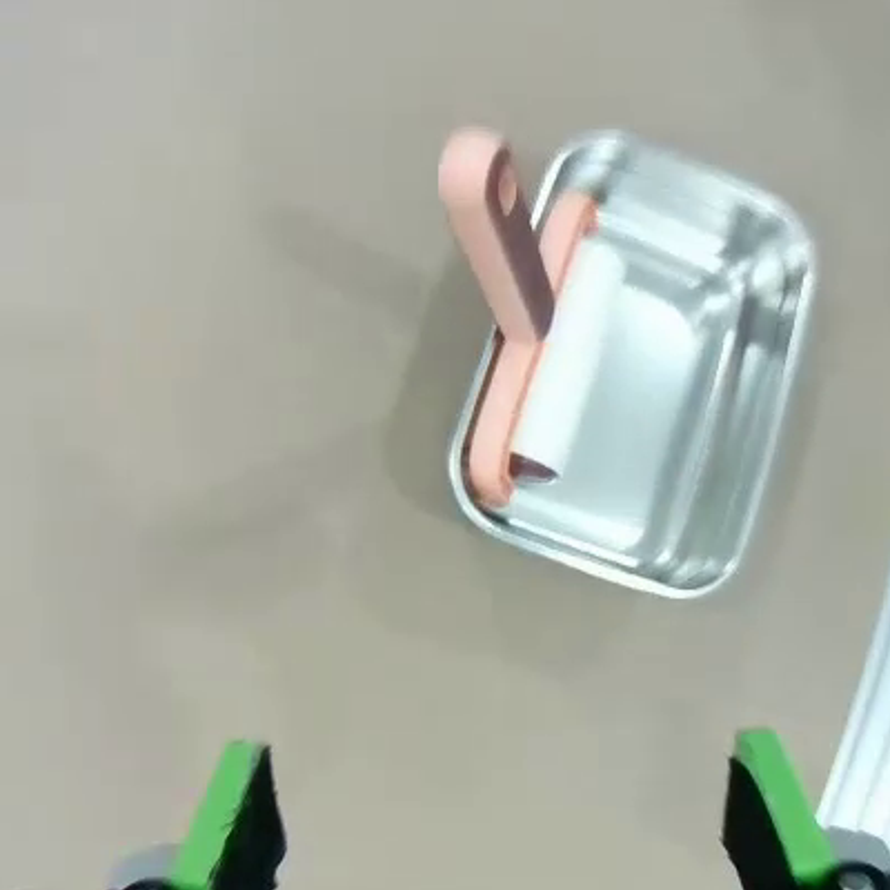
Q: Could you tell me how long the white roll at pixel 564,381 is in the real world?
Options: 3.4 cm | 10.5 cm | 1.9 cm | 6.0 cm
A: 10.5 cm
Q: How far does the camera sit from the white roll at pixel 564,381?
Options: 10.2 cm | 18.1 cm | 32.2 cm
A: 32.2 cm
